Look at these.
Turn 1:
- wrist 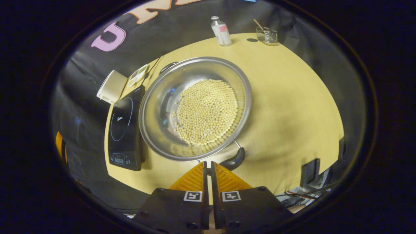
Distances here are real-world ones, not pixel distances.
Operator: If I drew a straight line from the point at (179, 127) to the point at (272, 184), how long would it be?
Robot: Roughly 28.7cm.
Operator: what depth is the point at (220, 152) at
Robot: Roughly 23.0cm.
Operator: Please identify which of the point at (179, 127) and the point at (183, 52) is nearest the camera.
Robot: The point at (179, 127), it seems.
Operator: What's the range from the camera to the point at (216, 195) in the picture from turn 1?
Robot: The camera is 6.8cm from the point at (216, 195) in the picture from turn 1.
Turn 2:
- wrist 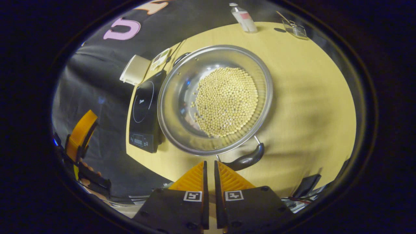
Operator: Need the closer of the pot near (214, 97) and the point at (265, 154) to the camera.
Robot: The point at (265, 154), by the look of it.
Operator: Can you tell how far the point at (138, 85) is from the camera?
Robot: Around 58.9cm.
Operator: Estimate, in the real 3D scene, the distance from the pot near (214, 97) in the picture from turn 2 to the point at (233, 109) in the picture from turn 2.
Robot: Approximately 6.5cm.
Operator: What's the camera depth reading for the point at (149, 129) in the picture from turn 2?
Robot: I'd say 32.0cm.
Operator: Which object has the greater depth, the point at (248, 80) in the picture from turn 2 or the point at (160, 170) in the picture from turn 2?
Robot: I think the point at (160, 170) in the picture from turn 2.
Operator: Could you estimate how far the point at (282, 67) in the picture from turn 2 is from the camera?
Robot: I'd say 18.8cm.
